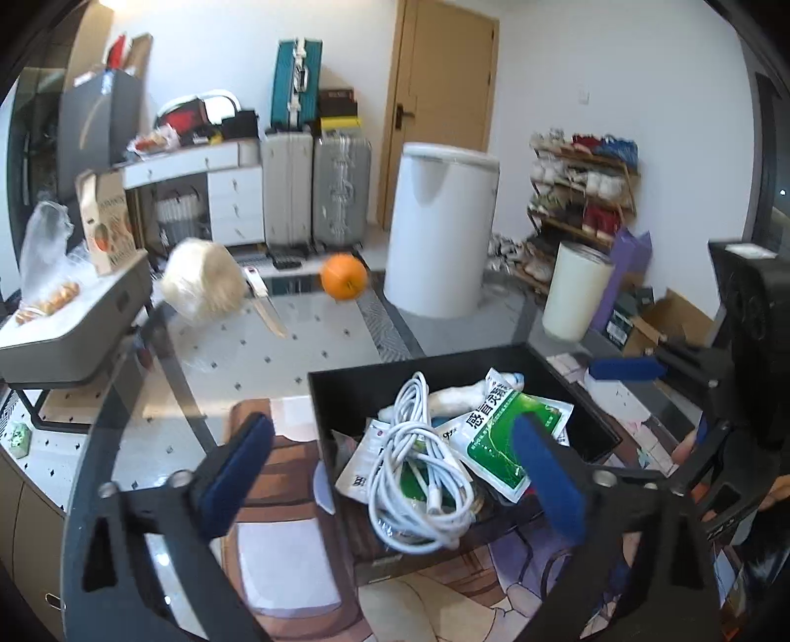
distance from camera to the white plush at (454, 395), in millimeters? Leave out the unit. 193
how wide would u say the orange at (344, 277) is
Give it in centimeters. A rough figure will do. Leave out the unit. 7
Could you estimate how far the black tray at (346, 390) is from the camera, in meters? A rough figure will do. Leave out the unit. 0.19
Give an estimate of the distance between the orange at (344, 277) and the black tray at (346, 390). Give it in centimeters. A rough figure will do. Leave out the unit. 23
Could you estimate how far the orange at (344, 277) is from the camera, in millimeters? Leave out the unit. 387
